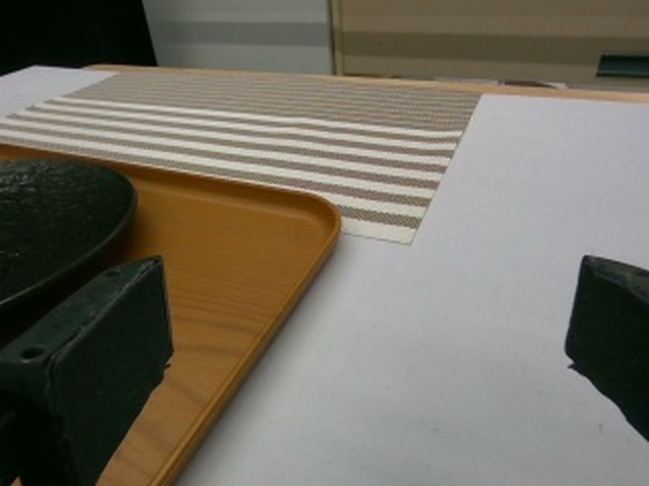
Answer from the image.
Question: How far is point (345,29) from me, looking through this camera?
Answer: The camera is 1.44 m from point (345,29).

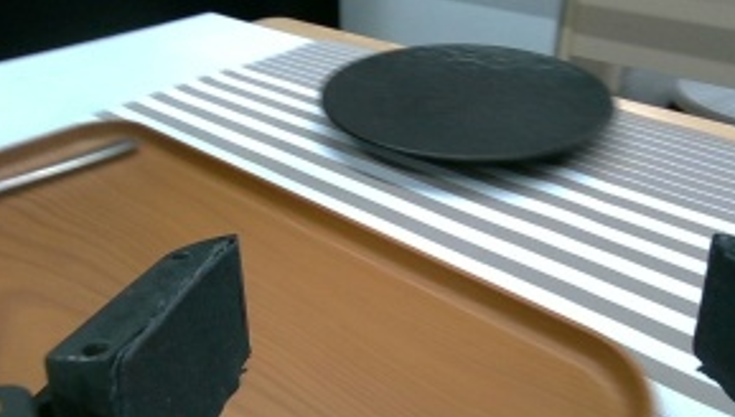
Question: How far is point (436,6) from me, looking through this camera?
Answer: The camera is 1.59 m from point (436,6).

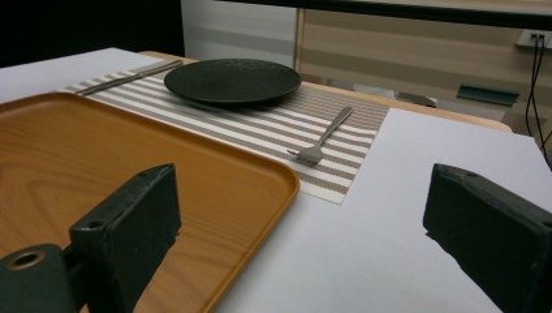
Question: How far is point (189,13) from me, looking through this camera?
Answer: The camera is 1.64 m from point (189,13).

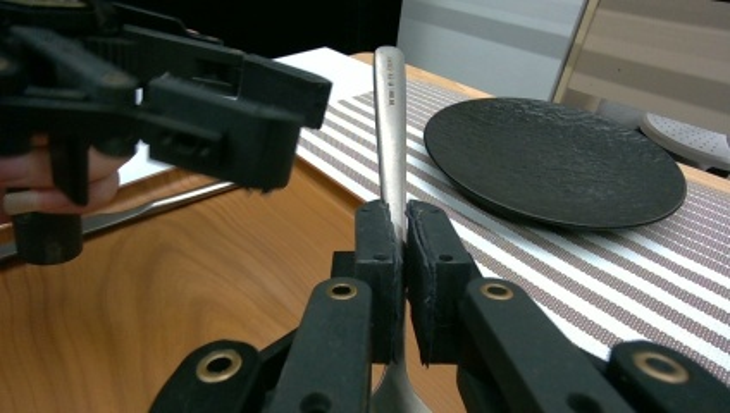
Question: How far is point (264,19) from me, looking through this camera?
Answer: The camera is 1.12 m from point (264,19).

